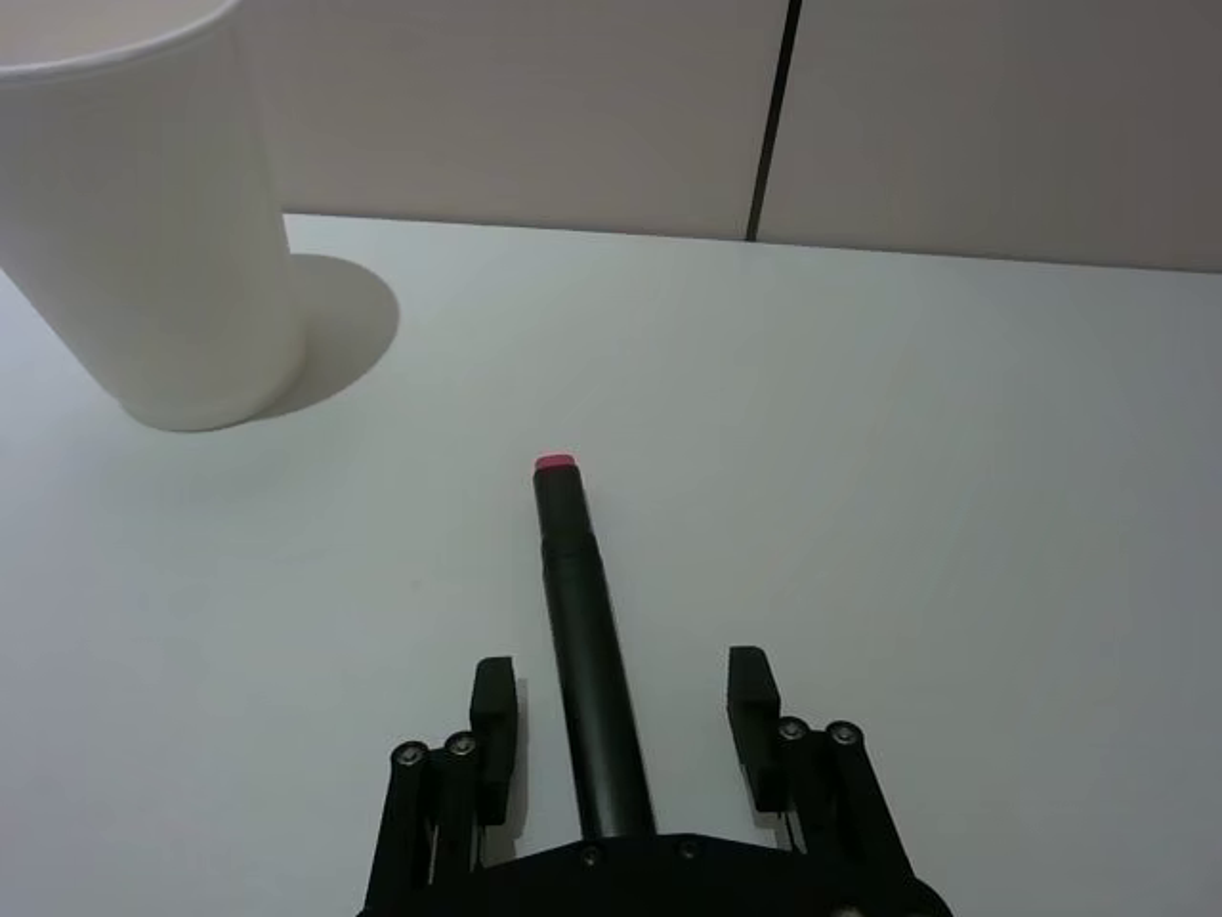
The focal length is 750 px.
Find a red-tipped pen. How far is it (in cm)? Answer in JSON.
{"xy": [577, 612], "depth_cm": 18.4}
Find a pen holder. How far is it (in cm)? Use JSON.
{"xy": [144, 230], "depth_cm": 18.0}
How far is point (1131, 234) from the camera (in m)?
0.296
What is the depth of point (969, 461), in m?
0.241
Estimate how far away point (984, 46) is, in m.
0.249
